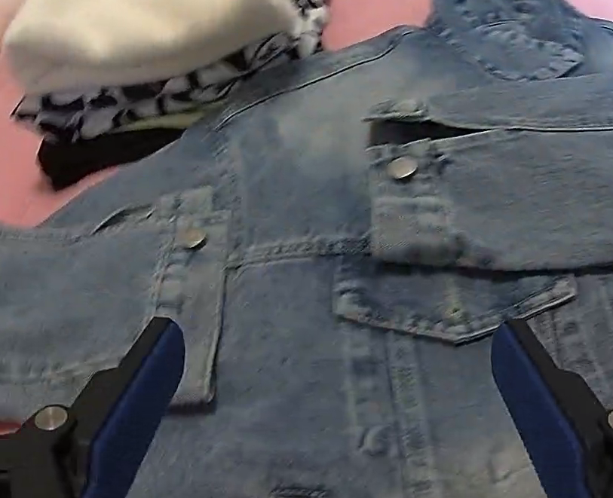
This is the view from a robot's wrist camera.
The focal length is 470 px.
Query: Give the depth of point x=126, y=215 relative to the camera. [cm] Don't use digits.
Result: Thirty-one centimetres.
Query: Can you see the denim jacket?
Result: Yes.
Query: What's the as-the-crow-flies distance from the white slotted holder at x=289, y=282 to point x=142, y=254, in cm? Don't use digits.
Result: Not in the image.
